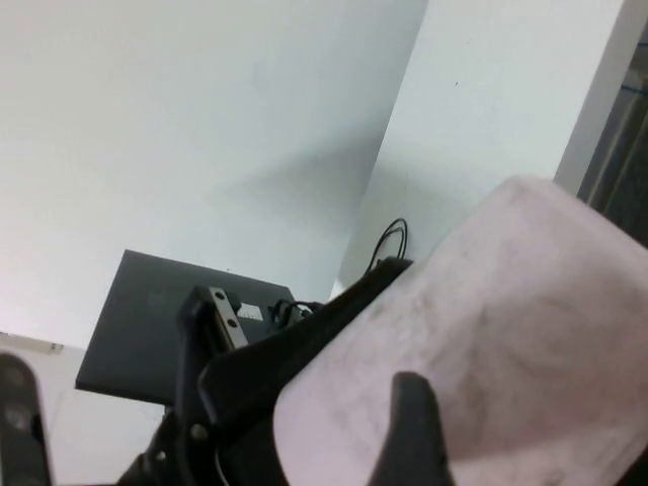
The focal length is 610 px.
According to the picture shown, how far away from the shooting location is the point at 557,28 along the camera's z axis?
29.77 inches

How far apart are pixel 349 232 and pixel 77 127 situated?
1.737 ft

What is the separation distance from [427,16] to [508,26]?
312mm

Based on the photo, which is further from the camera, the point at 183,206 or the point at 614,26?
the point at 183,206

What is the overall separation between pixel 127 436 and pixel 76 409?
5.84 inches

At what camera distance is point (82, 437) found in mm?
1580

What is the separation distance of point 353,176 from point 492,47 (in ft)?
1.234

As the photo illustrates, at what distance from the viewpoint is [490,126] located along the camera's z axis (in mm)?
839

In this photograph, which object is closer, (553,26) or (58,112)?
(553,26)

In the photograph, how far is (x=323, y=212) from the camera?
3.917 ft

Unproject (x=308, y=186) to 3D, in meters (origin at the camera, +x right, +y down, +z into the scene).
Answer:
(-0.015, -0.123, 1.168)

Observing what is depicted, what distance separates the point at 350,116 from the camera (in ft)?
3.758

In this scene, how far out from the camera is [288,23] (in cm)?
106.3

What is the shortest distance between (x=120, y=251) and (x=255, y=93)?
37.9 cm

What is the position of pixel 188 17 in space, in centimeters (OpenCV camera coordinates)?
(-21.1, -38.7, 102.1)

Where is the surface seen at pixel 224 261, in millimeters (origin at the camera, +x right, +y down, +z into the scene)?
(-178, 21, 1180)

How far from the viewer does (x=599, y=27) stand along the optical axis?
0.681 metres

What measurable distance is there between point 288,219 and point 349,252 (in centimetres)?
13.7

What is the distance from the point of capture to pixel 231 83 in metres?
1.070

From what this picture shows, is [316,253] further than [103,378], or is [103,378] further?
[316,253]

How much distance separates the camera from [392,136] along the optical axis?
1.153 metres
